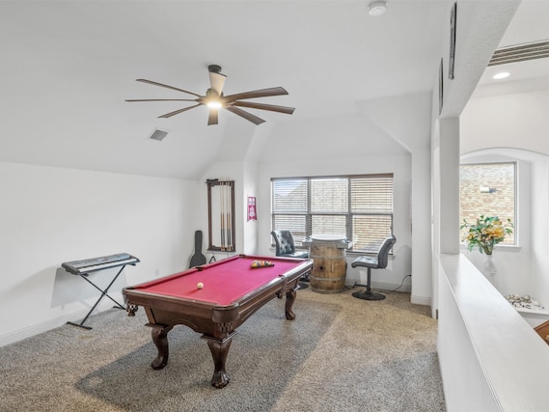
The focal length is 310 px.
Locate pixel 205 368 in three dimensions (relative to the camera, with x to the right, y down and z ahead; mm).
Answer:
(-633, 1477, 2786)

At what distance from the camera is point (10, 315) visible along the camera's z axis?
3.33m

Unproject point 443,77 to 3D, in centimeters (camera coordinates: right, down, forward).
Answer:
(142, -108, 258)

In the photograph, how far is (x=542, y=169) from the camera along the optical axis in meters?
3.77

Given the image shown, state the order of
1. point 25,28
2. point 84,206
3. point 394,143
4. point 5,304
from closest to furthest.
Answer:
point 25,28, point 5,304, point 84,206, point 394,143

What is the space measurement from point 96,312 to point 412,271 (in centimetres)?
452

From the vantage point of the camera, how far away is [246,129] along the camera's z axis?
5174 mm

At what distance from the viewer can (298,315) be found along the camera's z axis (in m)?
4.01

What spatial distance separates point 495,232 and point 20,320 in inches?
230

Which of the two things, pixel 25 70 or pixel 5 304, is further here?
pixel 5 304

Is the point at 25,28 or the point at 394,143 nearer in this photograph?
the point at 25,28

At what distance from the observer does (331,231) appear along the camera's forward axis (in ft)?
19.3

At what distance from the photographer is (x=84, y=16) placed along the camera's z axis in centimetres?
235

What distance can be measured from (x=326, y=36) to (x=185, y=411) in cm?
321

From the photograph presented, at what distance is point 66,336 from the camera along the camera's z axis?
11.5 feet

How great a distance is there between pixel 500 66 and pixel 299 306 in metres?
3.64

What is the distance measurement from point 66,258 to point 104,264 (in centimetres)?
51

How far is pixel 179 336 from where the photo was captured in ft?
11.3

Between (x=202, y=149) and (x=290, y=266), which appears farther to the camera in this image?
(x=202, y=149)

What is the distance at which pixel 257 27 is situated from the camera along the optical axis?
254 cm

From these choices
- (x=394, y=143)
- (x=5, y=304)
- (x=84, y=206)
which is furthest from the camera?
(x=394, y=143)

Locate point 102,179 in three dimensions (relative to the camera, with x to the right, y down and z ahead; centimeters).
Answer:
(-247, -37, 440)

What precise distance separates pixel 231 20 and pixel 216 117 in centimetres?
116
